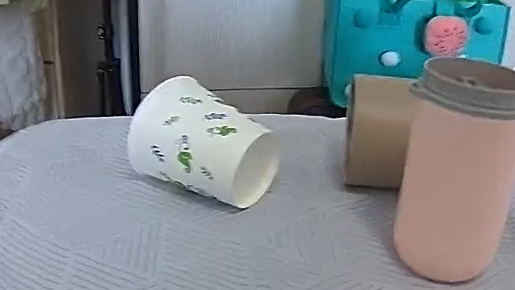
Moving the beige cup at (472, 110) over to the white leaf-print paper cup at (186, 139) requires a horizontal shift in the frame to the left.
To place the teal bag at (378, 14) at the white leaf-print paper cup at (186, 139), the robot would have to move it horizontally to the left in the image.
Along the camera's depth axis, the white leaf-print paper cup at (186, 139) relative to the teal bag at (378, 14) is closer.
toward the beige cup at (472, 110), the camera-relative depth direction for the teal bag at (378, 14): closer
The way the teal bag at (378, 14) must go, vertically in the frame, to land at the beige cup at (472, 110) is down.
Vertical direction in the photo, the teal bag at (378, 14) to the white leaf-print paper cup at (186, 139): down.
